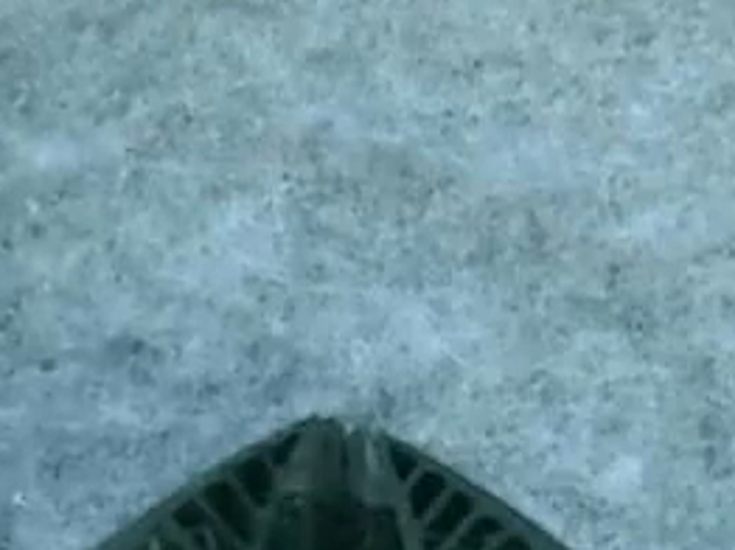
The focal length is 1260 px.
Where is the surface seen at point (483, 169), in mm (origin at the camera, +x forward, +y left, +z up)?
(150, -14, 13)

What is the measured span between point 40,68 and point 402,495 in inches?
3.13

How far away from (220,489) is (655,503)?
0.050m

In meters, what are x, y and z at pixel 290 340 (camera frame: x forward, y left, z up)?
(0.150, 0.009, -0.008)

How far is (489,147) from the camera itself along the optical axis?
15.0 cm

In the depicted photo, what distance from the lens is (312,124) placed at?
155 millimetres

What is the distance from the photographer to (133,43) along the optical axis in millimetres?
161

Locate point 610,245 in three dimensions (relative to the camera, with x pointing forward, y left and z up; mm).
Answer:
(145, -28, 3)

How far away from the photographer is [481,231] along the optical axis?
5.84 inches

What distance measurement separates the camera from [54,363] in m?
0.155

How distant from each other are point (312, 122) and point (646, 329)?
1.86 inches

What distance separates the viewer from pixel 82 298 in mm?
156

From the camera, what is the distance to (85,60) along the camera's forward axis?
0.162 m

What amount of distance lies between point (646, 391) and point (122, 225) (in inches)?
2.61

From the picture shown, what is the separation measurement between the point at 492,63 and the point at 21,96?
0.060 m

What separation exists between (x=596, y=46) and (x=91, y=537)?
3.26 inches

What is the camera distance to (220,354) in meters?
0.151

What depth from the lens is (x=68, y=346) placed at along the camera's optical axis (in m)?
0.155
